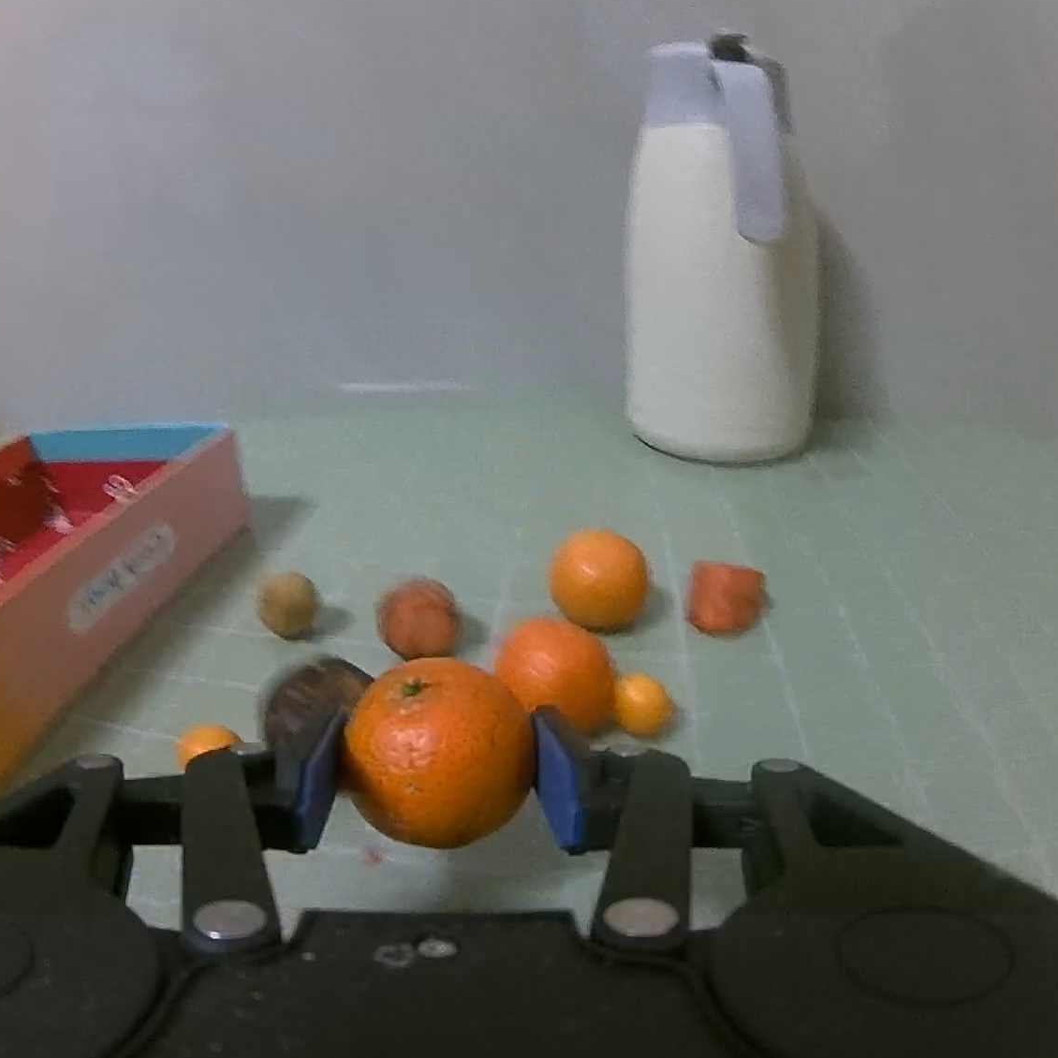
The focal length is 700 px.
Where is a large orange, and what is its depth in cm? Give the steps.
Position in the image: (436, 753)
Edge pixels: (354, 712), (524, 797)
Span in pixels = √((524 - 354)² + (797 - 712)²) = 190 px
True span ≈ 3.4 cm
Distance = focal length × true span / span in pixels = 700 × 3.4 / 190 = 12.5 cm
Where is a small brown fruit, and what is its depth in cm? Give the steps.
Position in the image: (416, 613)
Edge pixels: (377, 623), (458, 613)
Span in pixels = √((458 - 377)² + (623 - 613)²) = 82 px
True span ≈ 3.0 cm
Distance = focal length × true span / span in pixels = 700 × 3.0 / 82 = 25.6 cm
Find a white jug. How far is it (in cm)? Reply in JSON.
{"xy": [723, 245], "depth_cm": 34.3}
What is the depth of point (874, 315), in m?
0.45
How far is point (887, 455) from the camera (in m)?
0.41
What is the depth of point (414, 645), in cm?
25.1
